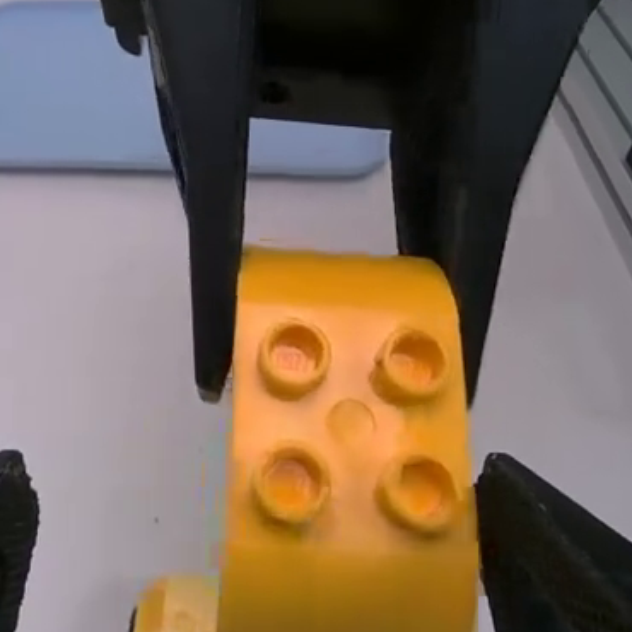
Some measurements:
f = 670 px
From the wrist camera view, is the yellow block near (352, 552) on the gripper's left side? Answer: Nope.
